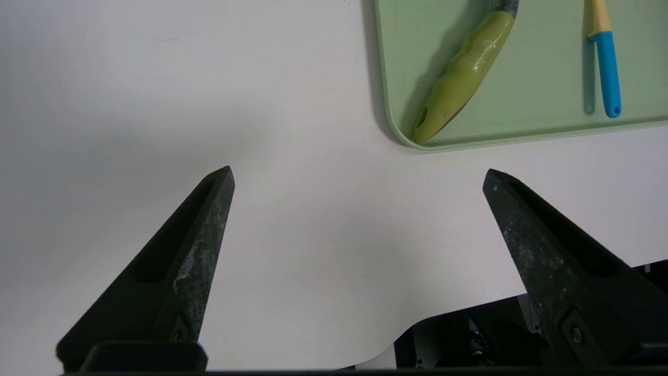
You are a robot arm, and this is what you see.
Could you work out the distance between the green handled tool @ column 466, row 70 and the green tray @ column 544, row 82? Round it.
approx. 10 cm
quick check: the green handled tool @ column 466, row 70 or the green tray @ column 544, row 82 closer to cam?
the green handled tool
